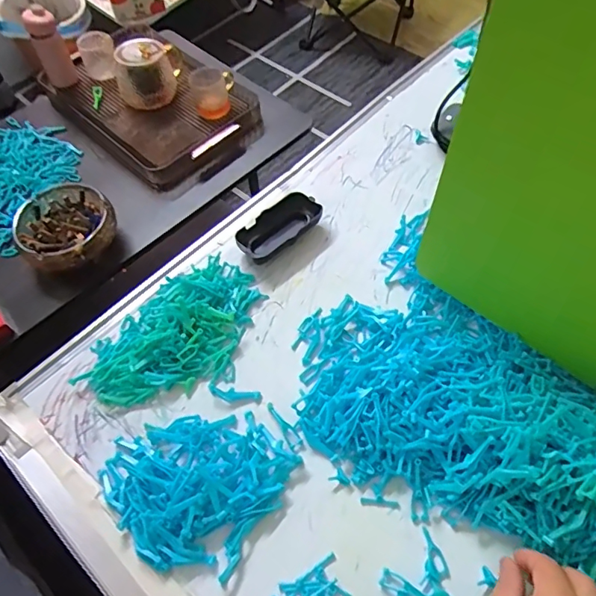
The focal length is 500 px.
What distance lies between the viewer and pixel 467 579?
414 millimetres

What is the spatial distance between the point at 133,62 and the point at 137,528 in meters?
0.701

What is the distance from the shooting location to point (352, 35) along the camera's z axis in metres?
1.723

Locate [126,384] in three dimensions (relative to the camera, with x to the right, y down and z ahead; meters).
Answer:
(-0.172, 0.086, 0.503)

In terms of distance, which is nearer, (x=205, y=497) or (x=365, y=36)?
(x=205, y=497)

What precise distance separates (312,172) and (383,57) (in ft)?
3.881

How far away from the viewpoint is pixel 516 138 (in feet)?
1.780

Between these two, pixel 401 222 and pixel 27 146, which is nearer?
pixel 401 222

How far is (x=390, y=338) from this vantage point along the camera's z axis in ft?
1.723

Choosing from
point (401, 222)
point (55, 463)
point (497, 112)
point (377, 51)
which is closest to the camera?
point (55, 463)

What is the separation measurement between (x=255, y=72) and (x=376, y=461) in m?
1.468

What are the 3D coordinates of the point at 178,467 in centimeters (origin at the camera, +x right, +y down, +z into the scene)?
(-10.9, 15.5, 45.7)

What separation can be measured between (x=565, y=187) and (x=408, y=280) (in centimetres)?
19.9

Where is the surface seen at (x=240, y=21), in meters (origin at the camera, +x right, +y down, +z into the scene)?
(-0.191, -0.911, 1.652)

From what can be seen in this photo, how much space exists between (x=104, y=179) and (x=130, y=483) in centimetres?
54.3

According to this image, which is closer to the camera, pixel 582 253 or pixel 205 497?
pixel 205 497

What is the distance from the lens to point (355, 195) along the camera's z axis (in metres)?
0.653

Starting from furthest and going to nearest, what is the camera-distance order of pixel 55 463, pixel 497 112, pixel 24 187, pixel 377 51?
pixel 377 51 > pixel 24 187 > pixel 497 112 > pixel 55 463

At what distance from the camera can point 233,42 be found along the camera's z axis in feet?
5.459

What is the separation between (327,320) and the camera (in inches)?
21.44

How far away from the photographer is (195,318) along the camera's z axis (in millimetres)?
528

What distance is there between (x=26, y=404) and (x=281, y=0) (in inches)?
64.71

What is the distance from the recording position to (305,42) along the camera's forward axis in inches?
67.19
